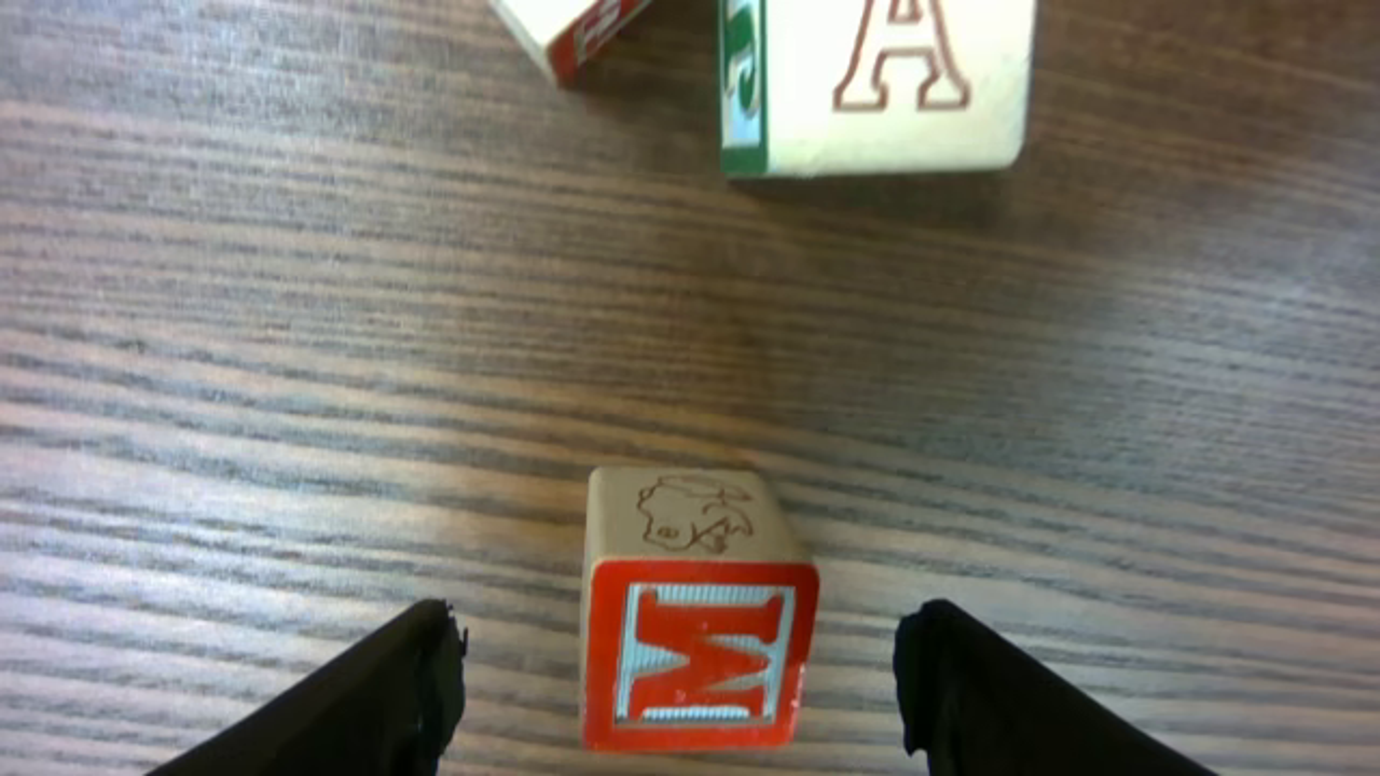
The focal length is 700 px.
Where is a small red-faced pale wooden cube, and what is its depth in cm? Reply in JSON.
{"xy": [701, 580], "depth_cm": 8.8}
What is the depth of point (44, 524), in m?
0.11
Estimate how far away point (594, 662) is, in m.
0.09
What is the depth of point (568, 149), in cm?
10.0
